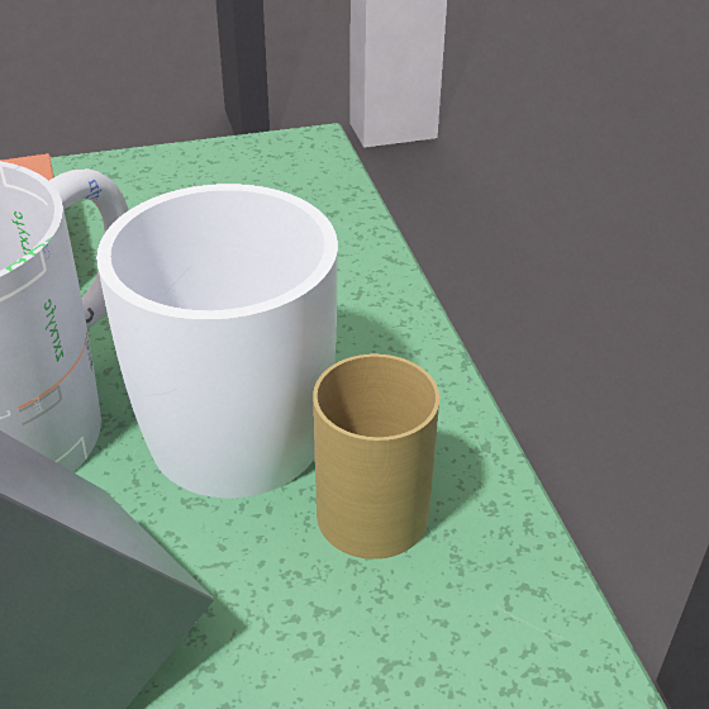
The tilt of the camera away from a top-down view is 50 degrees.
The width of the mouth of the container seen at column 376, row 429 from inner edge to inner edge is 3 centimeters.
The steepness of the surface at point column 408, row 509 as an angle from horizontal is 90 degrees.
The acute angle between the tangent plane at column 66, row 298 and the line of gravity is 1 degree.
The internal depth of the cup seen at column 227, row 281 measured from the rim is 7 centimeters.
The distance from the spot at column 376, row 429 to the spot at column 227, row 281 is 7 centimeters.
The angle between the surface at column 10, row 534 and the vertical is 0 degrees.
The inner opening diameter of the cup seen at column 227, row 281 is 6 centimeters.
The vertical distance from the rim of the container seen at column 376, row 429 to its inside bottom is 5 centimeters.
